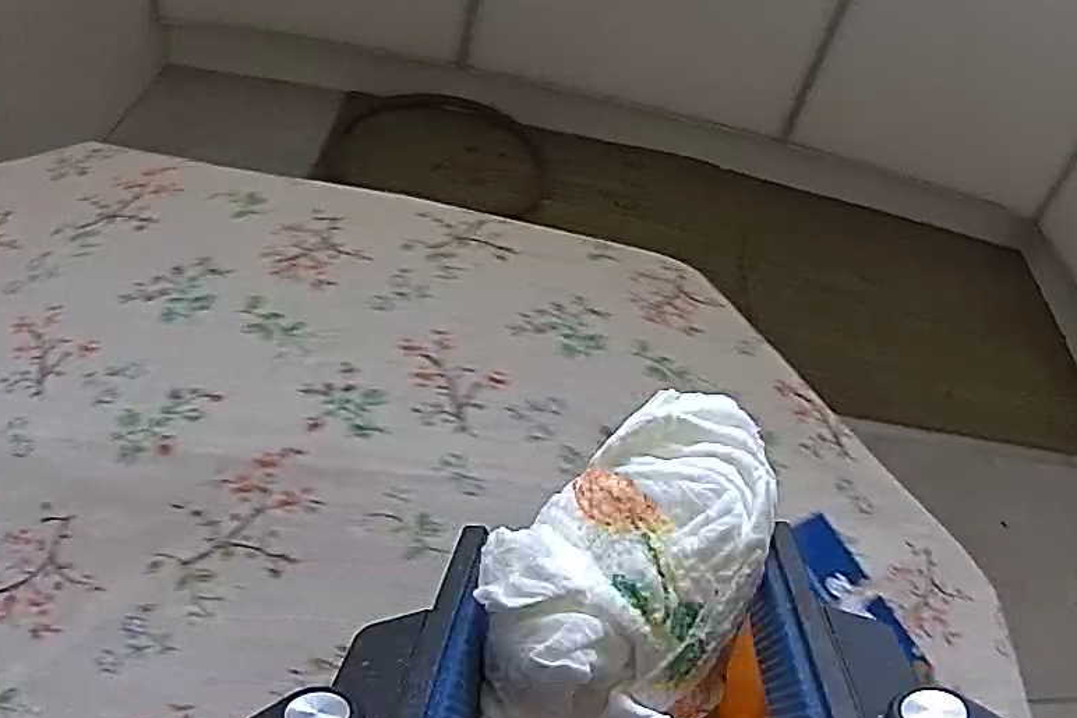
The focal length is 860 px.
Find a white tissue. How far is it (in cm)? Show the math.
Position in the image: (627, 591)
Opposite edges: (479, 574), (743, 616)
Apparent span = √((743 − 479)² + (616 − 574)²) = 267 px
Physical span ≈ 3.5 cm
Depth = focal length × physical span ÷ apparent span = 860 × 3.5 ÷ 267 = 11.3 cm
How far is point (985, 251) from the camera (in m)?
1.17
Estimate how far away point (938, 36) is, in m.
0.94
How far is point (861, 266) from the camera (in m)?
1.05
